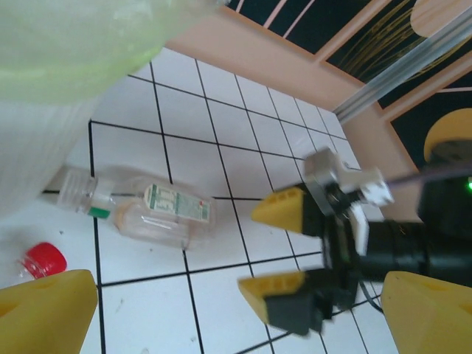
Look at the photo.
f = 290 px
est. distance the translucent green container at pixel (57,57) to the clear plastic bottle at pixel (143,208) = 0.18 m.
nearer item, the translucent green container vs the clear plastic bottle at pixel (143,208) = The translucent green container.
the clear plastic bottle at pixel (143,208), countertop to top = 0.06 m.
